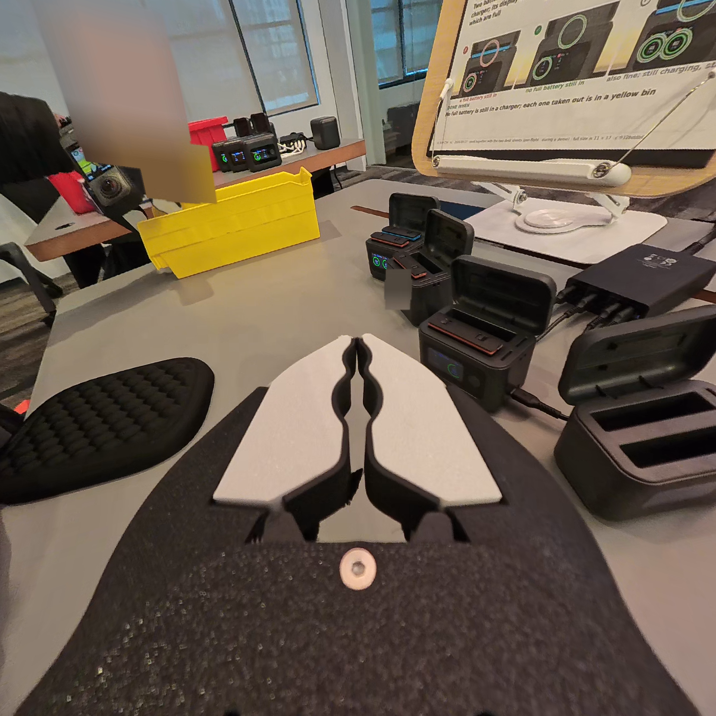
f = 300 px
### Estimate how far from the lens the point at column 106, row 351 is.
15.6 inches.

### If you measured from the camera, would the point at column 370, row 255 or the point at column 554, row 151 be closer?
The point at column 554, row 151.

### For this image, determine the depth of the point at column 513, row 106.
12.5 inches.

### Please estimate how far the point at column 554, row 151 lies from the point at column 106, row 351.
22.4 inches.

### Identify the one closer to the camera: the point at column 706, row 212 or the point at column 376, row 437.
The point at column 376, row 437.

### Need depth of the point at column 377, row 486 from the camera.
2.8 inches.

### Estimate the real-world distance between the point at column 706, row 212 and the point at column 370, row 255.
94.6 inches.

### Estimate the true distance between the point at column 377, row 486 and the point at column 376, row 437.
0.5 inches.

